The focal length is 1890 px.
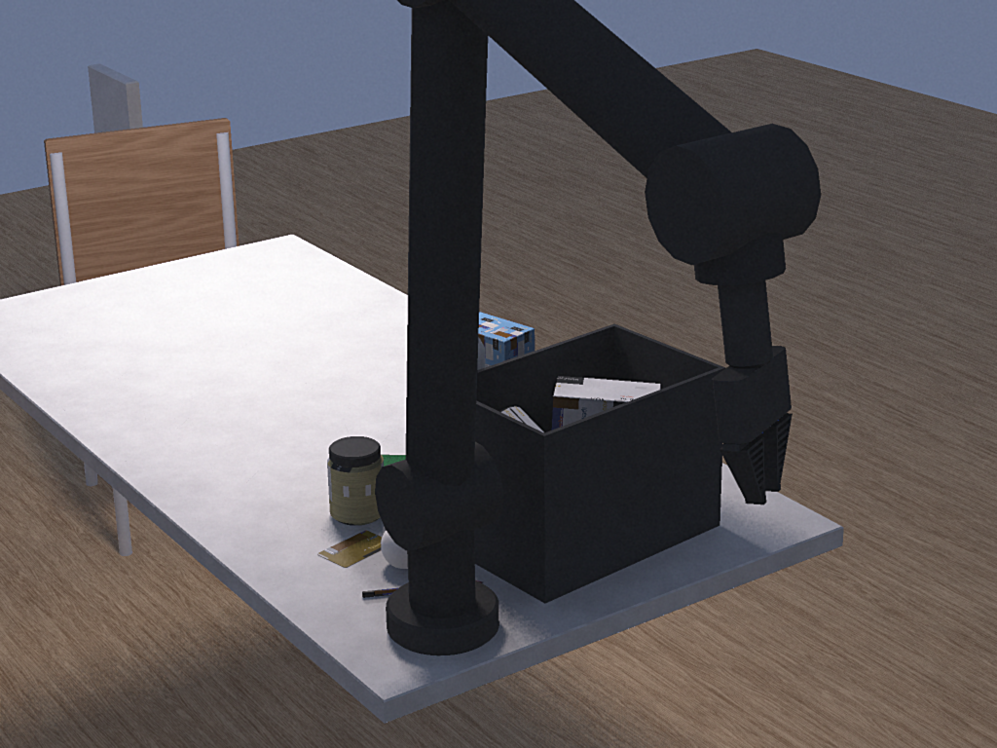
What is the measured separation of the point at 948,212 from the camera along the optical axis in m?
6.30

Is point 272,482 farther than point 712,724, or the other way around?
point 712,724

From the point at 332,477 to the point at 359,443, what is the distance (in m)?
0.06

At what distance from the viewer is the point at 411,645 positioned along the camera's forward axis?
2.14 m

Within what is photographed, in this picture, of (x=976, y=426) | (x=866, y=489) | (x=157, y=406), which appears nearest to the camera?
(x=157, y=406)

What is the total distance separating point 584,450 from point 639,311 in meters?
3.33

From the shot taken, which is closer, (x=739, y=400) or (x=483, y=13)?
(x=739, y=400)

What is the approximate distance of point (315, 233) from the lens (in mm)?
6204

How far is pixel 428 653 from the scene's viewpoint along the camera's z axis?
84.14 inches

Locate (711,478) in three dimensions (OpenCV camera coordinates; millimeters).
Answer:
(269, 132, 2382)

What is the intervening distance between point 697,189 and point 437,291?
494mm

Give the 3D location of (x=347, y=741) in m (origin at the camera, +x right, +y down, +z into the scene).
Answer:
(-0.281, 0.683, 3.505)

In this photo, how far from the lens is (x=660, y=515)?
2338 mm

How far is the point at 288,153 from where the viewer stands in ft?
23.17

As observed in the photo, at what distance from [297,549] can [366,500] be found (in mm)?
111

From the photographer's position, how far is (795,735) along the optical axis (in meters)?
3.50

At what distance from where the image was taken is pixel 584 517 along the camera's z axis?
7.371ft
